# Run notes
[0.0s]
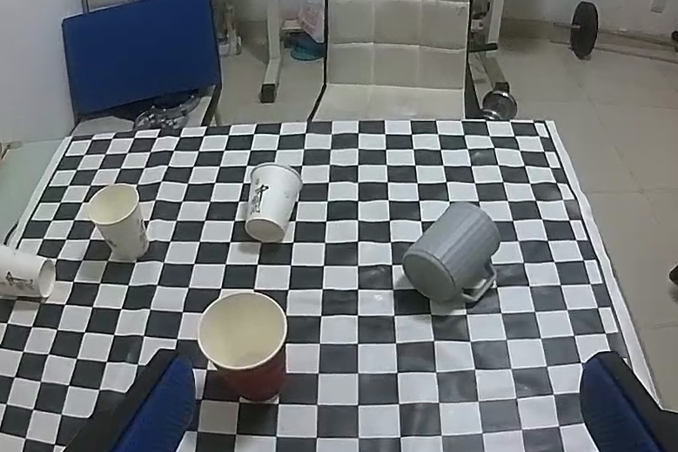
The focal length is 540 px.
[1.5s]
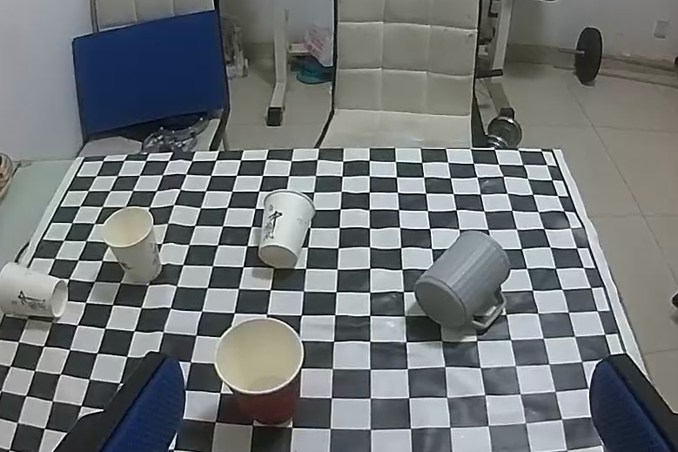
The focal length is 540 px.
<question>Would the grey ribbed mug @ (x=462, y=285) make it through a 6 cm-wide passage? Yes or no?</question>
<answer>no</answer>
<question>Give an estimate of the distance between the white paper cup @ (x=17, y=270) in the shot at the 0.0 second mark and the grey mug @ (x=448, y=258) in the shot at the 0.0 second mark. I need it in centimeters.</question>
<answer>55.9 cm</answer>
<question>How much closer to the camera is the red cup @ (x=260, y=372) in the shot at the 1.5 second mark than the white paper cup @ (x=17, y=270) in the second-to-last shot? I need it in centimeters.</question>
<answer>8.2 cm</answer>
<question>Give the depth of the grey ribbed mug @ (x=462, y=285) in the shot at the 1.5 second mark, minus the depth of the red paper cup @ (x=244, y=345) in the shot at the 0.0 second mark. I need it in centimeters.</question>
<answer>12.7 cm</answer>
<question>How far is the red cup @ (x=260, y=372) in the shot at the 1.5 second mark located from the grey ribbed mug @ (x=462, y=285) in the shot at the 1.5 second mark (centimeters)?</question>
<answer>25.4 cm</answer>
